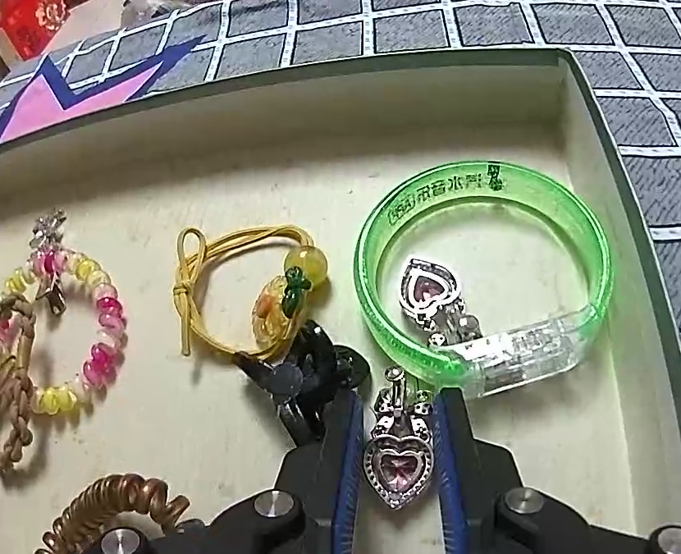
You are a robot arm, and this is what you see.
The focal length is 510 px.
Who's farther from the camera here, the tray at (x=260, y=107) or the pink heart clip at (x=399, y=466)? Format: JSON

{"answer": "tray"}

Tell me the distance from the viewpoint to point (x=52, y=503). Report lengths in meters. Format: JSON

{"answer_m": 0.138}

Guess how far point (x=486, y=91) is from the lens. Report lengths in meters. Format: JSON

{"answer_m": 0.166}

I want the one farther from the camera, point (x=41, y=361) or point (x=266, y=429). Format: JSON

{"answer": "point (x=41, y=361)"}

Range to point (x=401, y=518) (meters)? Format: JSON

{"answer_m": 0.118}

How far does the camera sit from point (x=228, y=189) (meters)? Format: JSON

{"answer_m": 0.190}

